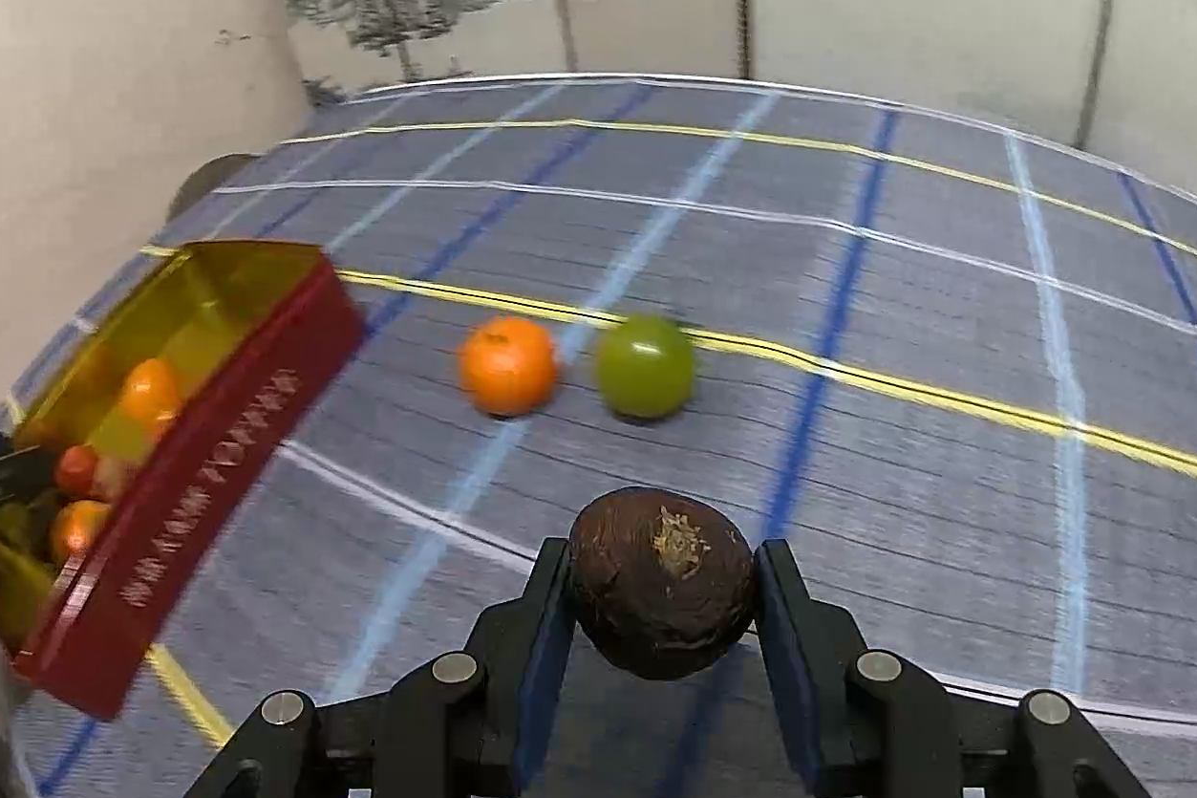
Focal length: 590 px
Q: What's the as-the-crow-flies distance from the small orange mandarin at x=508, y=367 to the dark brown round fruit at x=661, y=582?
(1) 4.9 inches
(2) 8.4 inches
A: 1
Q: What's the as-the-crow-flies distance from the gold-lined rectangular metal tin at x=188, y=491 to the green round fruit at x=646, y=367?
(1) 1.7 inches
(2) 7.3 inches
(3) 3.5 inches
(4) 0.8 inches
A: 2
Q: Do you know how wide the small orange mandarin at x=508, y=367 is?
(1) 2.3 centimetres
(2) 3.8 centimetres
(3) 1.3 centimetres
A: 2
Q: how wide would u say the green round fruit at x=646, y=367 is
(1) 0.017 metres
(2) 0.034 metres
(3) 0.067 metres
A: 2
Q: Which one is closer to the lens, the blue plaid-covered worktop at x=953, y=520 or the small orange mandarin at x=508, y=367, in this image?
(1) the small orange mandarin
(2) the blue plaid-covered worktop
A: 2
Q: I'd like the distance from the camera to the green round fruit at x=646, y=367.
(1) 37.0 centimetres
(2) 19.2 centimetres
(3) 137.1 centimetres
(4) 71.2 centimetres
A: 2
